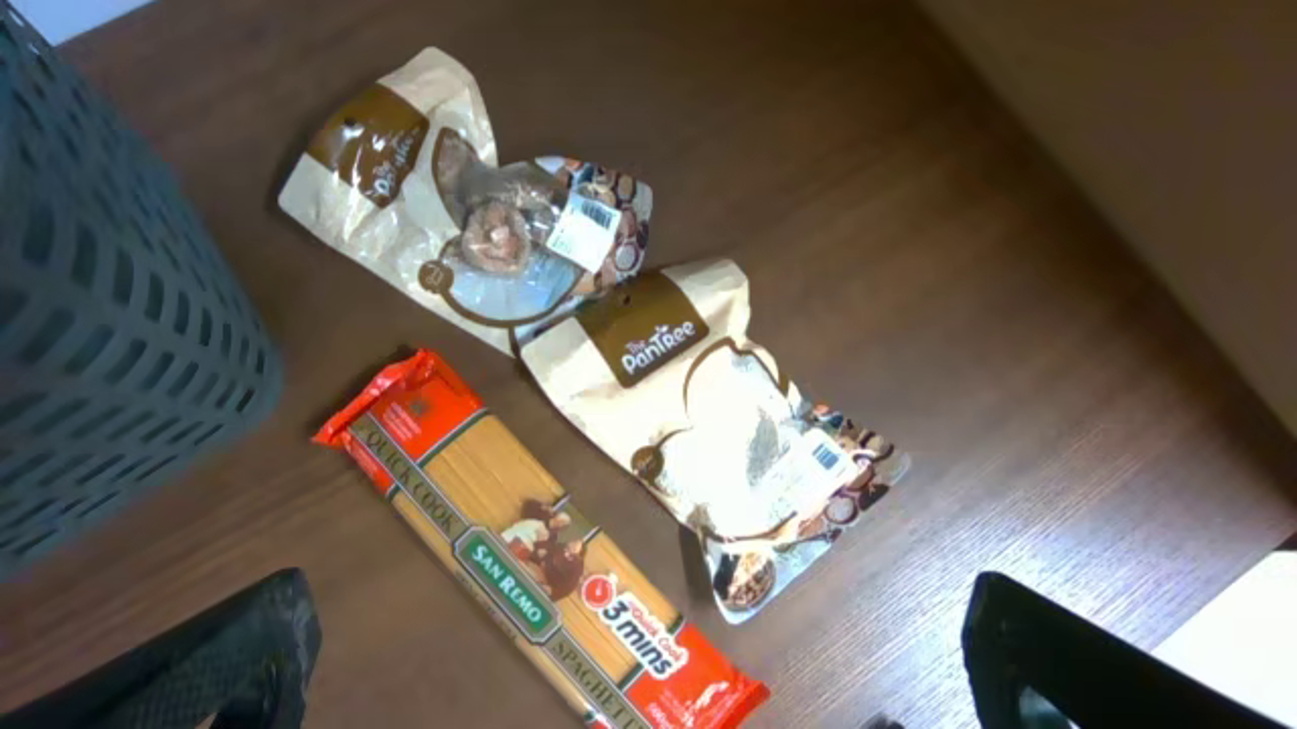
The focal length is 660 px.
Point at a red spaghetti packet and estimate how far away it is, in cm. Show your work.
Pixel: (629, 661)
Opposite edges: (490, 615), (588, 518)
Size in pixels = sqrt((588 - 490)^2 + (615 - 518)^2) = 138 px
True size: about 8.1 cm
Distance = focal length * true size / size in pixels = 660 * 8.1 / 138 = 38.7 cm
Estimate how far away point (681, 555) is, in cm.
43.3
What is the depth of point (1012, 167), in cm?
51.4
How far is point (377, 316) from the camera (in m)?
0.463
